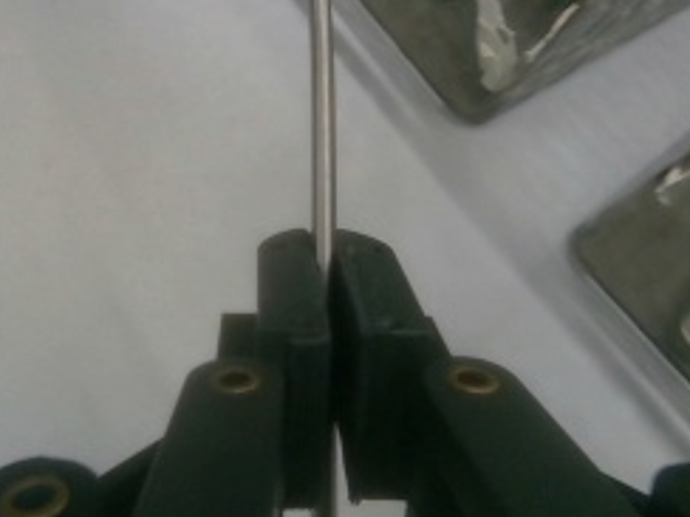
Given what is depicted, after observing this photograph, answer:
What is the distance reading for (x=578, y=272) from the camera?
22.5cm

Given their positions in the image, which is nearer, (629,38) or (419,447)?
(419,447)

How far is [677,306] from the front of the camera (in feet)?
0.67

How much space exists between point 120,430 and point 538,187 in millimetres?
166

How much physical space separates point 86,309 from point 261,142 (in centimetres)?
8.1

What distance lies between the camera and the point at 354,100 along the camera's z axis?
22.7cm

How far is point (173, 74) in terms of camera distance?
0.21 meters

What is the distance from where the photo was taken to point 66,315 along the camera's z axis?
0.569 ft

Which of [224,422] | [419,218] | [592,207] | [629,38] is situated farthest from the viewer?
[629,38]

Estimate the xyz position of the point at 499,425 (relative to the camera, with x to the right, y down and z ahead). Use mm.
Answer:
(15, 17, 64)

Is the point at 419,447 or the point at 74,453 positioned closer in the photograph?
the point at 419,447

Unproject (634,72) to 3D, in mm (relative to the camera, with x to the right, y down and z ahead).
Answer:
(118, -77, 268)

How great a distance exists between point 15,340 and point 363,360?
135 mm

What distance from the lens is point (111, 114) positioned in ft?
0.66

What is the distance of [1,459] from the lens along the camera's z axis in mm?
156

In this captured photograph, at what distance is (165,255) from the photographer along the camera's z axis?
18.8cm

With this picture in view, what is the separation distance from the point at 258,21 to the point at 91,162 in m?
0.09

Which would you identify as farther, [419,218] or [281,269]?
[419,218]

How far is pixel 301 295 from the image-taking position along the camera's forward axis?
83mm

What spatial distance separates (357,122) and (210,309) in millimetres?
88

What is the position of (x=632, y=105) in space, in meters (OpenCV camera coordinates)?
(0.114, -0.062, 0.260)

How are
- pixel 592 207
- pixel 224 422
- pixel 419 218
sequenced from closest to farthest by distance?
pixel 224 422 → pixel 419 218 → pixel 592 207

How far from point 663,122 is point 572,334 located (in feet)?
0.34
